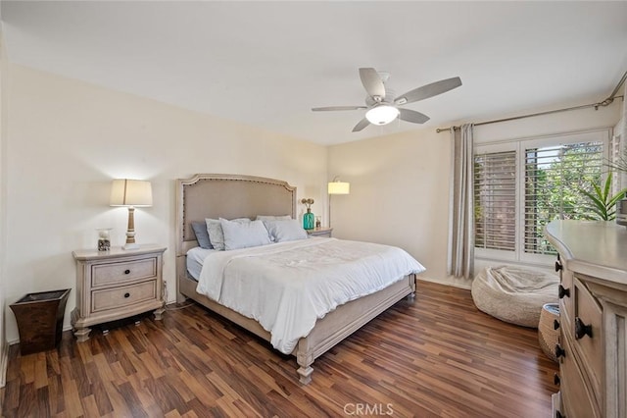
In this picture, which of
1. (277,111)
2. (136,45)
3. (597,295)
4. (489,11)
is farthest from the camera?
(277,111)

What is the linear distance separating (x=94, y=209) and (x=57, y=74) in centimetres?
137

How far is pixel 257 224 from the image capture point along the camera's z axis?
3689 mm

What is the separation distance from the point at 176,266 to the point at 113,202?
3.54ft

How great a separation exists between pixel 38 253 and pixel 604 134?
610 cm

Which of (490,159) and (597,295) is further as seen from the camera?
(490,159)

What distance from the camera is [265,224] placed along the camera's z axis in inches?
156

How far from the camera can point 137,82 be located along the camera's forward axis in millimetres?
2793

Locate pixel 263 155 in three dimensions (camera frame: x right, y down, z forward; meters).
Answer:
(-0.86, -0.91, 4.46)

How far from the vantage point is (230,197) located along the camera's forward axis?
12.9ft

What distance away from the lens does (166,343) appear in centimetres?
241

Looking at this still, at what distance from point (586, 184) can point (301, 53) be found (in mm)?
3562

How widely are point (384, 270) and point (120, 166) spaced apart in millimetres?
3164

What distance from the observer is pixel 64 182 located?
2646 mm

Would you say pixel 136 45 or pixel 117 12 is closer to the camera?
pixel 117 12

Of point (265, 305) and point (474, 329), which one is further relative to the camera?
point (474, 329)

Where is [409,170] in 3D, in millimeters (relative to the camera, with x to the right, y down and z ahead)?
(1655, -664, 4500)

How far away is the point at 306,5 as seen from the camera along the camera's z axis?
1690 millimetres

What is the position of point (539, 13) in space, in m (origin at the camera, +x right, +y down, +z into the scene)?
(1.51, -1.31, 1.76)

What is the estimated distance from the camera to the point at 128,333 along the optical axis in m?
2.60

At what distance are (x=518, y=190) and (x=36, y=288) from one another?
5.57m

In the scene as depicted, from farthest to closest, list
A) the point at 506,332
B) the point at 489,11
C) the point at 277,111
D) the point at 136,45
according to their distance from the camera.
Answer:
1. the point at 277,111
2. the point at 506,332
3. the point at 136,45
4. the point at 489,11

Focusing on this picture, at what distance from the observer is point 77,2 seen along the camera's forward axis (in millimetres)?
1693
